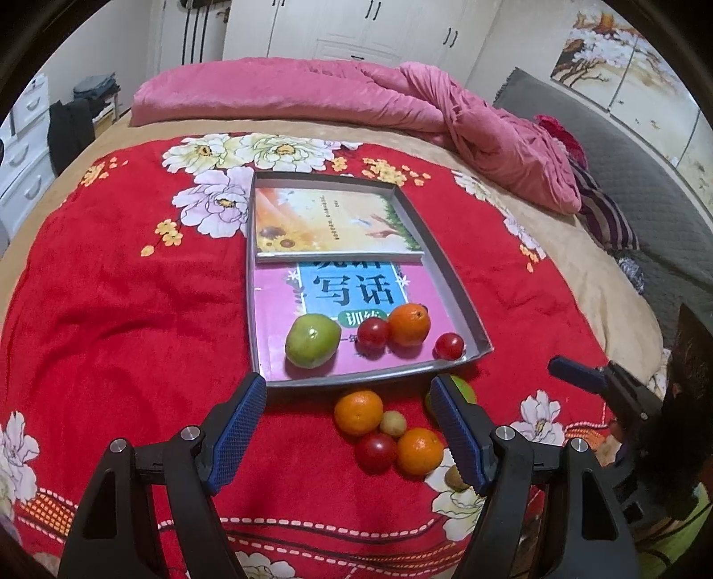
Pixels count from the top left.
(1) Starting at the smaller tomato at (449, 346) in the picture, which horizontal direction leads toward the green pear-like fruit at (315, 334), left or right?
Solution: left
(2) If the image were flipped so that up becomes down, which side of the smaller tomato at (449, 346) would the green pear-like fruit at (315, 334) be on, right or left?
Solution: left
